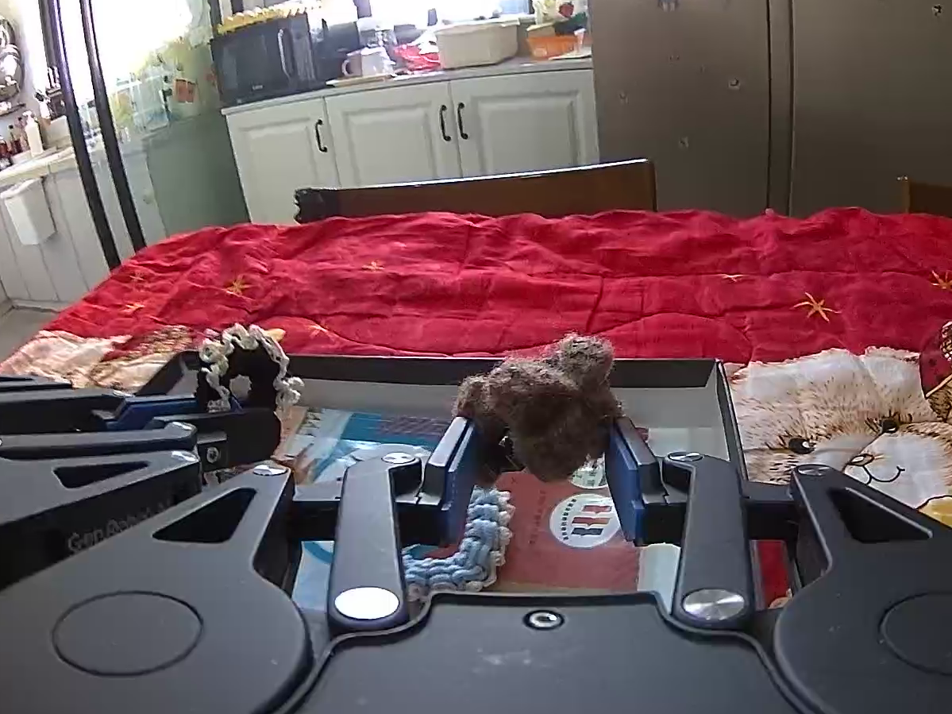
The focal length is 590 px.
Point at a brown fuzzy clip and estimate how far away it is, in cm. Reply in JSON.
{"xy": [553, 403], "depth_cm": 13.3}
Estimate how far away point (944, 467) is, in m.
0.23
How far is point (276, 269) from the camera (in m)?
0.50
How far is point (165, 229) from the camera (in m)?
1.84
